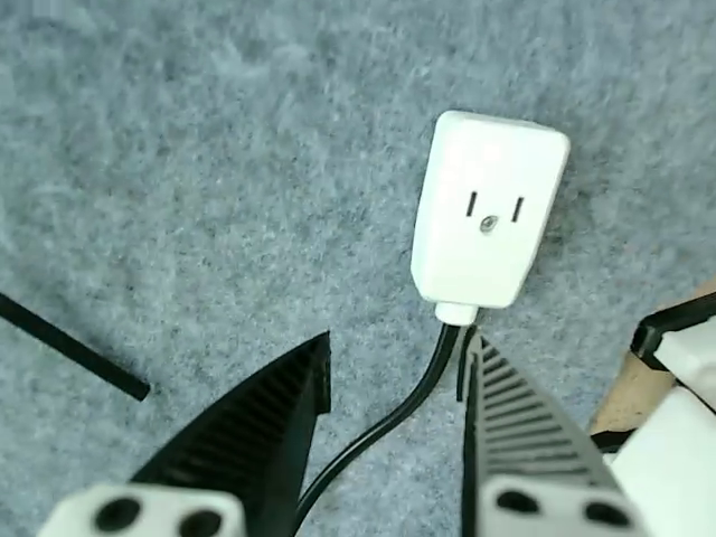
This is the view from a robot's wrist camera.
The depth of the spot at column 439, row 441 exceeds that of the grey carpet at column 168, row 169 by 54 millimeters.
Looking through the camera, the spot at column 126, row 352 is about 161 millimeters away.
A straight line from the grey carpet at column 168, row 169 to the spot at column 439, row 441 would be 133 millimeters long.
As the crow flies, the spot at column 507, row 397 to the spot at column 126, row 352 is 118 millimeters.
The range offset of the spot at column 474, row 301 beyond the spot at column 507, row 397 is 46 millimeters.
Of the pair the spot at column 290, row 444 and the spot at column 423, row 462, the one farther out is the spot at column 423, row 462.
In the real scene, the spot at column 290, row 444 and the spot at column 423, row 462 are separated by 109 millimeters, point to point.
Measured from the camera, the spot at column 460, row 266 is 143 millimeters away.
